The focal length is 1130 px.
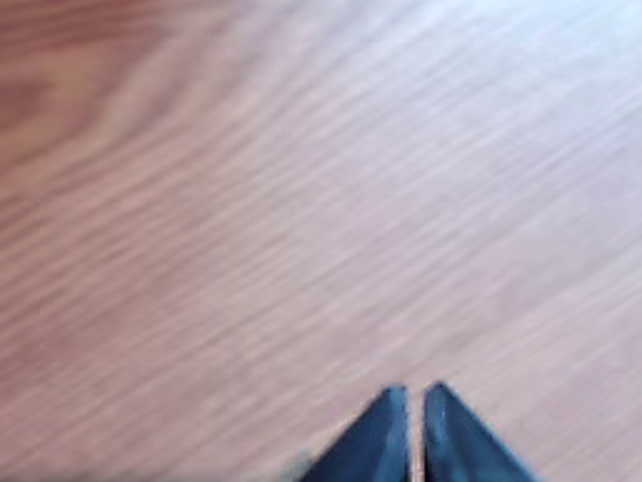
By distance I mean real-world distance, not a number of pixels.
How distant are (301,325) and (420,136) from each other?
89 mm

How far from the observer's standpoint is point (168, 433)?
0.28m

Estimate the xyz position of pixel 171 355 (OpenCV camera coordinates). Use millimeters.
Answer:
(-38, 29, 296)

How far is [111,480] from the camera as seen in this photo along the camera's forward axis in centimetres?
27.1

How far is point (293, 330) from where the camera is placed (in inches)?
12.10

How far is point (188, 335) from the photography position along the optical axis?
30.1 centimetres

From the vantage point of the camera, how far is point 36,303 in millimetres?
299

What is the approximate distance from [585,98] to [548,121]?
20 mm

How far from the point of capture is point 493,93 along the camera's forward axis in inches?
15.13

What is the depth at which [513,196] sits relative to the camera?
35.4cm

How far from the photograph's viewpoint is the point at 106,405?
11.16 inches

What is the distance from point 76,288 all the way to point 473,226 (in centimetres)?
11.9

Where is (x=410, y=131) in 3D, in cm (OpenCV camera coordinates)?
(2.9, -3.6, 36.6)

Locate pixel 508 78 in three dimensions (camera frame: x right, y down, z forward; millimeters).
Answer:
(65, -57, 391)

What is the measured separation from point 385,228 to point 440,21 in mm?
106

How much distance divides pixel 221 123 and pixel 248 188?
0.093ft

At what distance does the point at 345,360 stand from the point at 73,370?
70mm

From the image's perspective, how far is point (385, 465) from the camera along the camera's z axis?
0.365 feet
